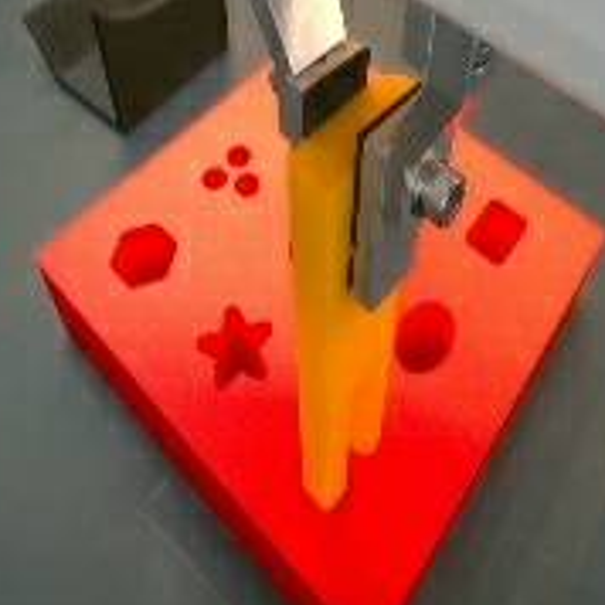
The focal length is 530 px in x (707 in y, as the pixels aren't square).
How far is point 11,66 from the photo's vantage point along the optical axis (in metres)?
0.460

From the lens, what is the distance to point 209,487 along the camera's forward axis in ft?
0.829

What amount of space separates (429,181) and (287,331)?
16.3 centimetres

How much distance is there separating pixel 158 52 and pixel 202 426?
0.850 feet

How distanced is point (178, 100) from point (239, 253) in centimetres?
19.0

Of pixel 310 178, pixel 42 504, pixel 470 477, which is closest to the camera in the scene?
pixel 310 178

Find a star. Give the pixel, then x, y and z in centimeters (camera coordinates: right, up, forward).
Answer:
(232, 341), at (-3.7, -1.6, 28.3)

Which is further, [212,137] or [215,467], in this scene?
[212,137]

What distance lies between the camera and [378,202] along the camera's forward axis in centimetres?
12.0

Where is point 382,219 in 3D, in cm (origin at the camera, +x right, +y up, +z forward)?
(1.8, 1.4, 12.2)

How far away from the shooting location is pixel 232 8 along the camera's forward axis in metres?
0.506

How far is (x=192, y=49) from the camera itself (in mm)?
443

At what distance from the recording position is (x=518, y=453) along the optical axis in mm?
292

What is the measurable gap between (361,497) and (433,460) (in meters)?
0.036

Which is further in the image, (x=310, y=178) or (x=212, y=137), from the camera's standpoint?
(x=212, y=137)

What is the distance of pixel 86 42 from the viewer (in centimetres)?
45.7

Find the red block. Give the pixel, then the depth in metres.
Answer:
(521, 310), 0.278 metres

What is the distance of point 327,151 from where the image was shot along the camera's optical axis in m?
0.131

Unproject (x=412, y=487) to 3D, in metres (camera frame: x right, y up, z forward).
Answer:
(0.049, -0.061, 0.230)
